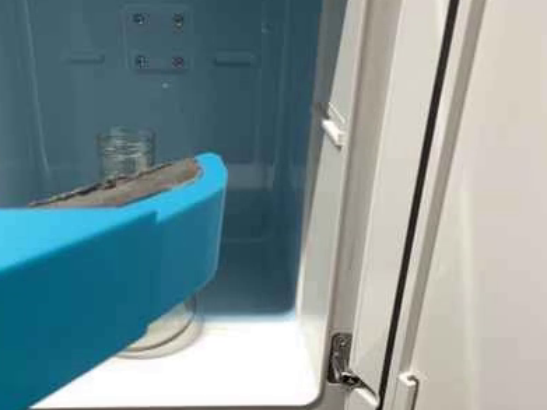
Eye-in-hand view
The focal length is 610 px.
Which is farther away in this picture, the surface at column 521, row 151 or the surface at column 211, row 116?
surface at column 211, row 116
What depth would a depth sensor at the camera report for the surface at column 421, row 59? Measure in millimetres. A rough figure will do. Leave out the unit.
261
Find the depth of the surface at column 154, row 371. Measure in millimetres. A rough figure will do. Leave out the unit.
382
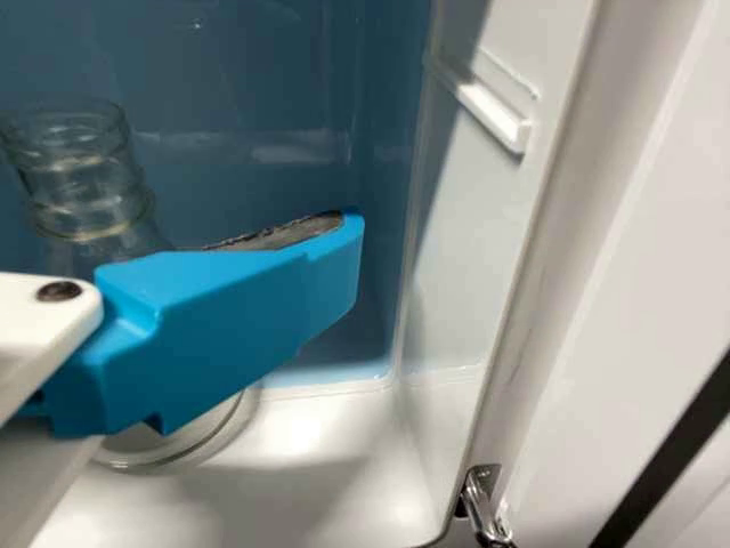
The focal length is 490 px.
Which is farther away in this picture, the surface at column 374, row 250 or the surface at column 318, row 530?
surface at column 374, row 250
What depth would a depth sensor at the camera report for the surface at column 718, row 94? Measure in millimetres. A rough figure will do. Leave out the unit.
77
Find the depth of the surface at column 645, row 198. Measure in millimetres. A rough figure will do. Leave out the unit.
92
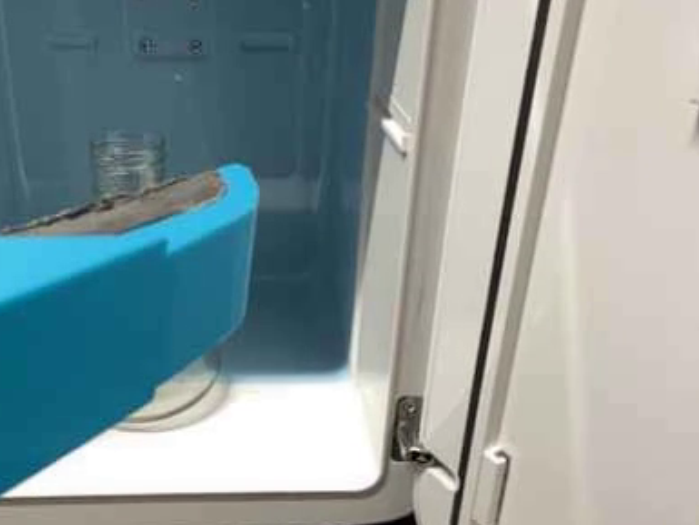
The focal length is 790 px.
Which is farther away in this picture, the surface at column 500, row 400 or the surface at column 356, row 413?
surface at column 356, row 413
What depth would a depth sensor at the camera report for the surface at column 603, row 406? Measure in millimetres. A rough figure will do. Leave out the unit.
261
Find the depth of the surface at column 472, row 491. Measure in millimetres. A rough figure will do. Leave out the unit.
316
